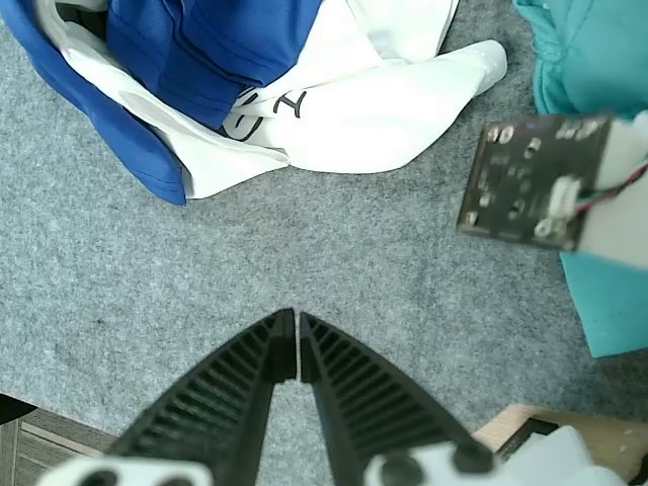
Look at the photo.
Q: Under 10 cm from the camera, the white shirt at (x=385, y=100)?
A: No.
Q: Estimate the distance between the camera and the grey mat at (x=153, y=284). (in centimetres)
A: 30.8 cm.
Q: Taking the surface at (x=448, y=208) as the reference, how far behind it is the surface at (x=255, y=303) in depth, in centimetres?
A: 4.0 cm.
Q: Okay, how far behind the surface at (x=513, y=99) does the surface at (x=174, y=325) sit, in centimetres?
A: 7.3 cm.
